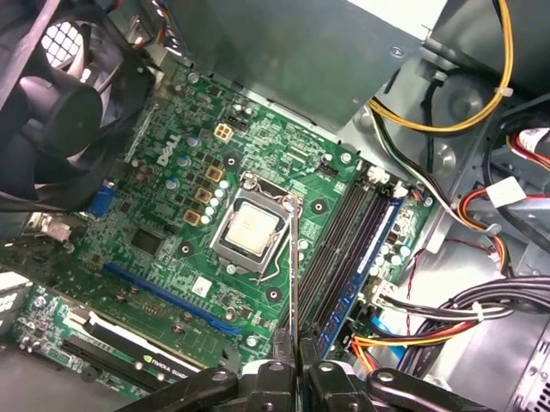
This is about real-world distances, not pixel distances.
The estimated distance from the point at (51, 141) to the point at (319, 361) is 14.5 cm.
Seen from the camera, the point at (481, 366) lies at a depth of 28.4 cm.
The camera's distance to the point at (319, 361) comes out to 11.0 cm.
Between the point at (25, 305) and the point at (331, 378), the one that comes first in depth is the point at (331, 378).
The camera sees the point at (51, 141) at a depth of 15.1 cm.
